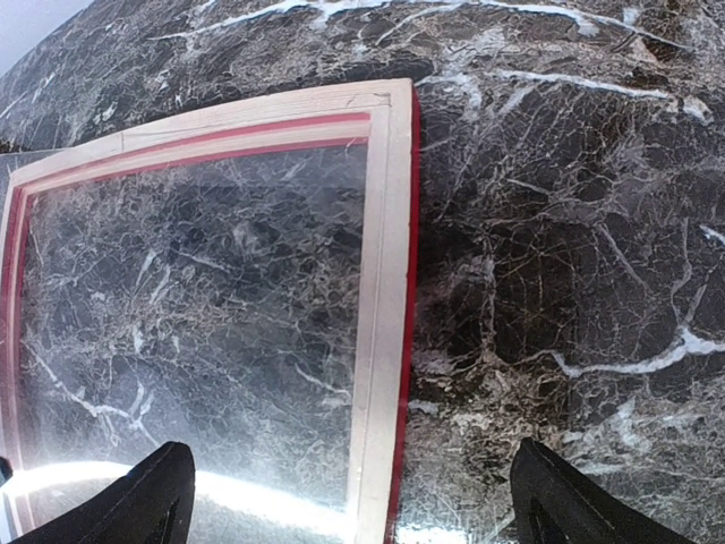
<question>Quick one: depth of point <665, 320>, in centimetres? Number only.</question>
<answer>11.6</answer>
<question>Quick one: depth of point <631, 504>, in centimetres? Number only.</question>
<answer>11.1</answer>
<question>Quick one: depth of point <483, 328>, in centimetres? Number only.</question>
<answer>13.9</answer>
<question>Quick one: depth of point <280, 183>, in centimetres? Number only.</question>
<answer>17.1</answer>
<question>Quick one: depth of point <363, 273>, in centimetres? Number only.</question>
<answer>14.2</answer>
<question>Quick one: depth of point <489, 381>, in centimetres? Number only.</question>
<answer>13.6</answer>
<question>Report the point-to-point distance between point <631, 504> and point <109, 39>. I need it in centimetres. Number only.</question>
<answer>45.2</answer>
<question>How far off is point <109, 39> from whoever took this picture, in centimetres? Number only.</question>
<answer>24.2</answer>
